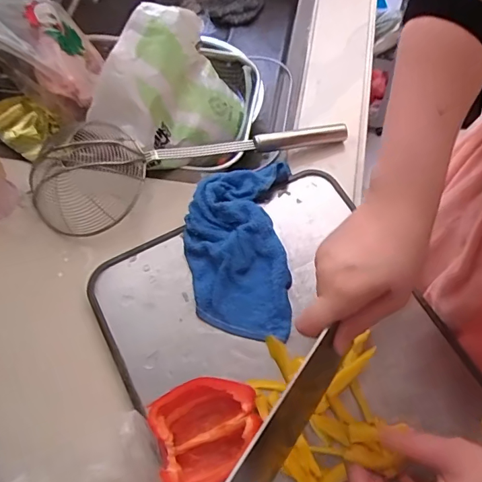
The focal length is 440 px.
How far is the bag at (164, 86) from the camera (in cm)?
52.9
